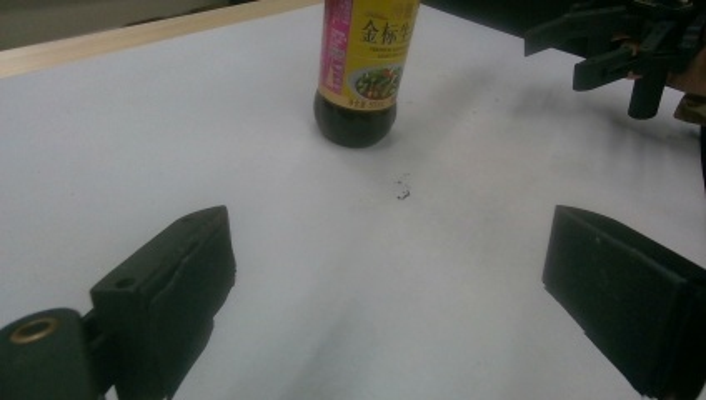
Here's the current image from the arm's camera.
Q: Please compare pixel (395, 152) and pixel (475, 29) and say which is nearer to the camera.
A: pixel (395, 152)
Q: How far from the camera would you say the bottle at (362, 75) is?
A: 0.239 m
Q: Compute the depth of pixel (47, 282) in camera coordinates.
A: 0.172 m
